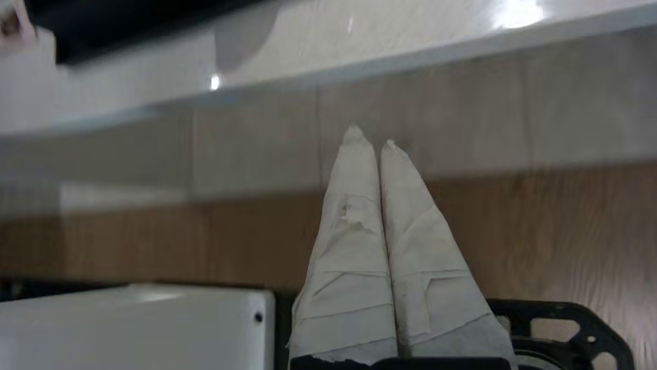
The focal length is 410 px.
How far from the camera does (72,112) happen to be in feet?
1.54

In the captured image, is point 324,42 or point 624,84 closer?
point 324,42

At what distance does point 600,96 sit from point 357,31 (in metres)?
0.84

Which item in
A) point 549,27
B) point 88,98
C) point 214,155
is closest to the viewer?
point 549,27

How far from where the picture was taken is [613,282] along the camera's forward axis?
0.89m

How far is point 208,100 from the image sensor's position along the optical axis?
42.0cm

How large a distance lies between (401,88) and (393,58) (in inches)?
32.38

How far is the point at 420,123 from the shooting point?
110.2cm

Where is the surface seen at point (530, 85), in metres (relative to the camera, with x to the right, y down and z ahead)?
(0.498, -0.247, 1.000)

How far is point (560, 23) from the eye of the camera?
0.29 m

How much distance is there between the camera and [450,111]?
3.511 ft

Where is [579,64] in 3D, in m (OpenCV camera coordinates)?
(0.603, -0.289, 0.968)

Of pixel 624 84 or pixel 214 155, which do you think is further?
pixel 214 155

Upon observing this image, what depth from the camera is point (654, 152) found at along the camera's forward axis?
0.88m

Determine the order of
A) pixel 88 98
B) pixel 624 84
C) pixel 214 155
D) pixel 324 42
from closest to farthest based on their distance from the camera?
pixel 324 42 → pixel 88 98 → pixel 624 84 → pixel 214 155

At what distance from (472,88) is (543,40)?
0.79 meters

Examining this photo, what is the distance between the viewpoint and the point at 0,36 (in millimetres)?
536

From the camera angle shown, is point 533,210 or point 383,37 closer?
point 383,37

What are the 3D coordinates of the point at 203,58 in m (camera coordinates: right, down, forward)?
(-0.122, -0.124, 0.407)

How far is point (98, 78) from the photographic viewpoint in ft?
1.49

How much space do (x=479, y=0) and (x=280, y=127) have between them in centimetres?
100.9

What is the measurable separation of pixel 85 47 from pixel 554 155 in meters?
0.95

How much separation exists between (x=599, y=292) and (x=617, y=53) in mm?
555
